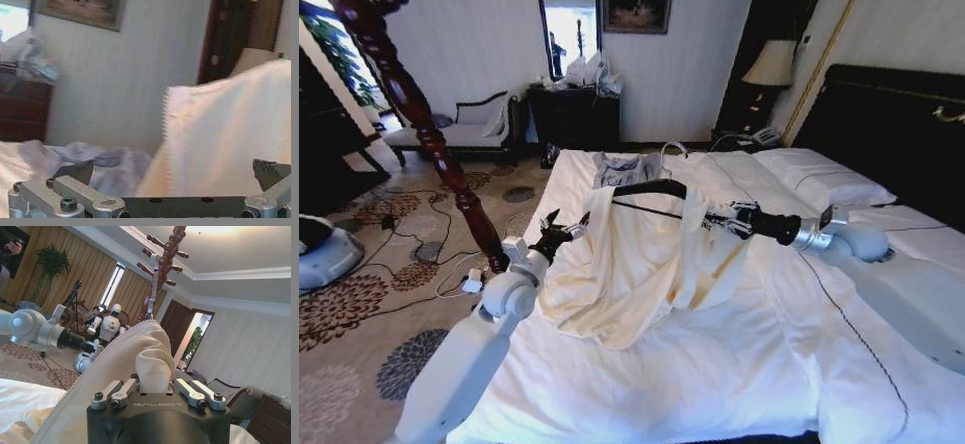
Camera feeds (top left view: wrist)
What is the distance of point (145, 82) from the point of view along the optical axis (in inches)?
144.76

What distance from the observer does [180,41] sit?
3.753 metres

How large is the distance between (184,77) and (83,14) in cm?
127.1

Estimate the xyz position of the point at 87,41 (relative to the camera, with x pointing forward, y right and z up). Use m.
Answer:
(3.402, -0.561, 0.660)

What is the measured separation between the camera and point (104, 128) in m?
3.592

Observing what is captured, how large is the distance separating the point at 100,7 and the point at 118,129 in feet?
4.058

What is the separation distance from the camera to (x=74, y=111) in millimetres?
3455

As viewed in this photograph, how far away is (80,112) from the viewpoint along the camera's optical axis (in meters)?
3.478

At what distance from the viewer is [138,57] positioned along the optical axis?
3.613 m

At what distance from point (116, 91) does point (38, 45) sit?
1.005m

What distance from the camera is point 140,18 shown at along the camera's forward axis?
3560 millimetres

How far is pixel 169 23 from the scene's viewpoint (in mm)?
3682

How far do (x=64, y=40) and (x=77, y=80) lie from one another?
0.403 metres

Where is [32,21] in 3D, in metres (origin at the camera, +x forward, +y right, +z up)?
(3.178, -1.029, 0.796)

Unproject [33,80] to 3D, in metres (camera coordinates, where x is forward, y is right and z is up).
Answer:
(2.786, -0.884, 0.227)

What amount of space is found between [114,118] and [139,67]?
1.907ft

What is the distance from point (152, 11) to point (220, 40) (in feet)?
2.655

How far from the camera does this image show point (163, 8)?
11.916 feet
